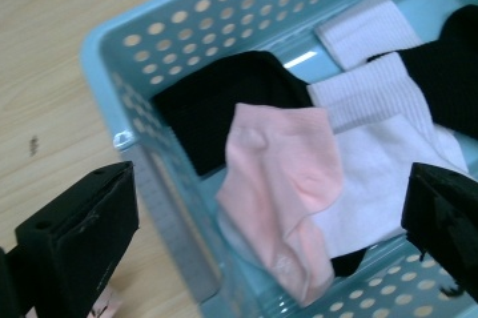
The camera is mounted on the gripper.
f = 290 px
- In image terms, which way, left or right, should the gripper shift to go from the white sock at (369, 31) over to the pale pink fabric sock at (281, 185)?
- left
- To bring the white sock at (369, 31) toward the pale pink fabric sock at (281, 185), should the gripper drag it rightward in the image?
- no
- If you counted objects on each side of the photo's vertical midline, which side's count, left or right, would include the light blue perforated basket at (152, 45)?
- left
